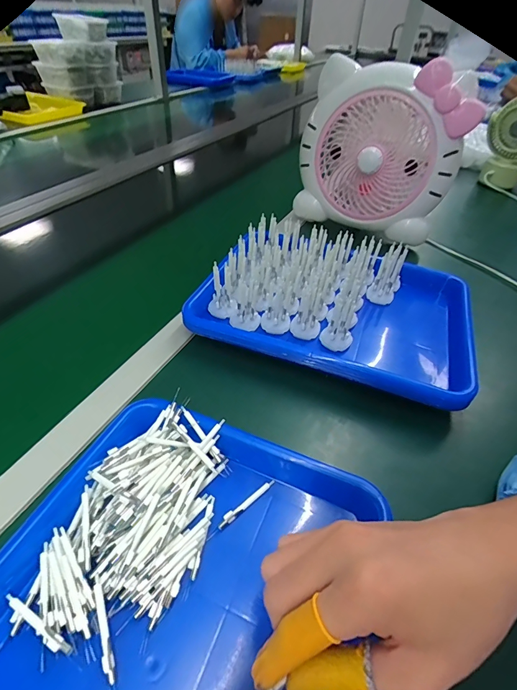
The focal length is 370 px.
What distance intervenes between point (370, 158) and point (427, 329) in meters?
0.262

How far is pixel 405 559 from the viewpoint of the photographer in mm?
180

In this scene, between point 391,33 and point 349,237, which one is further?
point 391,33

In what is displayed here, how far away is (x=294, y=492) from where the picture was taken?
1.052 ft

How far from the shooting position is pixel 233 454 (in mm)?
332

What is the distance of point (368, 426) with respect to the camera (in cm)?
38.4

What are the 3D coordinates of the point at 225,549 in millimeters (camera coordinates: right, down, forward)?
(-25, 155, 280)

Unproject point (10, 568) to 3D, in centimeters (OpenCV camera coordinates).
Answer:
(-17.4, 15.7, 25.9)

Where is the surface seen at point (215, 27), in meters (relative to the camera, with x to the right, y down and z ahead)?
(-0.188, -1.384, 1.609)

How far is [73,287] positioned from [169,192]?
0.884 meters

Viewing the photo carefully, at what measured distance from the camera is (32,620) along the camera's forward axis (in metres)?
0.235

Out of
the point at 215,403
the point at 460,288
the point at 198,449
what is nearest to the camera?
the point at 198,449

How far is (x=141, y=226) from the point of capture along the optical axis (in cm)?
184.3

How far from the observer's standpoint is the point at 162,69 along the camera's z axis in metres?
1.191

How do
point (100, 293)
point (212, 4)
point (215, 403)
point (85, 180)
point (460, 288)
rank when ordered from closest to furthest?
point (215, 403) < point (460, 288) < point (100, 293) < point (85, 180) < point (212, 4)

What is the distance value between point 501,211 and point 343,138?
34.4 centimetres

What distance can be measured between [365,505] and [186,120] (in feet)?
6.409

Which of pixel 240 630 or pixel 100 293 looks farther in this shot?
pixel 100 293

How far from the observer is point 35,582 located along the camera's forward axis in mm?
252

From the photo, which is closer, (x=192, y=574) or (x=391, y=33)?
(x=192, y=574)

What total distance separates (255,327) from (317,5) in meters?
2.204

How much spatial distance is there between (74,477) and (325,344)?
284 millimetres

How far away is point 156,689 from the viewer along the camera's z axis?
0.733 feet
